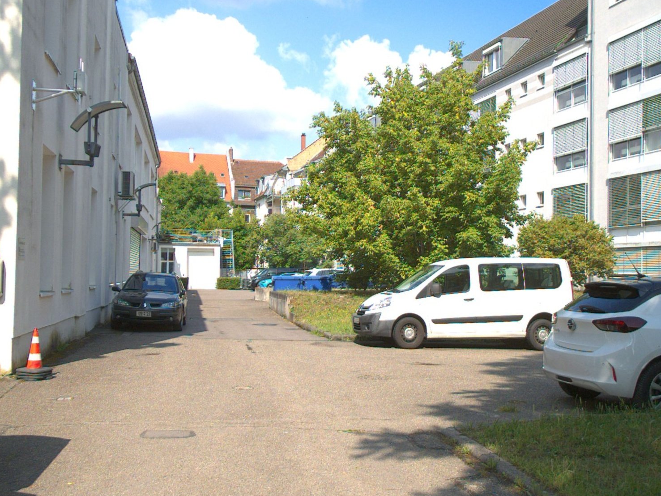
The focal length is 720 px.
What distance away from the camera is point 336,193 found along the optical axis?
95.0ft

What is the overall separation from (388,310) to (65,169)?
714cm

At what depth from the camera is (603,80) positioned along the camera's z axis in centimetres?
3477

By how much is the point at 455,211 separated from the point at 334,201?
4454mm

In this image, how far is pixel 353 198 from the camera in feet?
77.4

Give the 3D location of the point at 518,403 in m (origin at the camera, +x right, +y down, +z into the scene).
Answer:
(2.00, 1.58, 7.76)

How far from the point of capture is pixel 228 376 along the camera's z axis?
32.9 ft

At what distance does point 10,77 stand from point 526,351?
1021cm

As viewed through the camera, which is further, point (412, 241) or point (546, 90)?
point (546, 90)

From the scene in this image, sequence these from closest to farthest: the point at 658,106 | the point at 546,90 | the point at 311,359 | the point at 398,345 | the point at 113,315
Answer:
the point at 311,359, the point at 398,345, the point at 113,315, the point at 658,106, the point at 546,90

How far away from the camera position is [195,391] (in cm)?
868

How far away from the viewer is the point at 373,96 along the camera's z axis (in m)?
25.9

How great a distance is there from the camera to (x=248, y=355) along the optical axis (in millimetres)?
13085

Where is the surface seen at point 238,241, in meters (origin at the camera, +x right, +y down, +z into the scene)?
(-9.98, -0.63, 78.24)

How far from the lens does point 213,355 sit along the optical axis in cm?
1284

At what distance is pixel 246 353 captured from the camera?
44.1ft

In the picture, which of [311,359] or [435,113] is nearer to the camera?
[311,359]

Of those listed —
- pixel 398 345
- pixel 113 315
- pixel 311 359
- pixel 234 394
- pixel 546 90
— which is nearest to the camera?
pixel 234 394

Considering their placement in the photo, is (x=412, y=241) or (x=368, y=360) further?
(x=412, y=241)

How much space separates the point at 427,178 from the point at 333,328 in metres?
7.33

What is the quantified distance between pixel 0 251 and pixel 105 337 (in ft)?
22.1

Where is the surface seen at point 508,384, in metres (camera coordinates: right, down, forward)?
(2.26, 1.66, 9.28)

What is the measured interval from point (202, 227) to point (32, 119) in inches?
2712
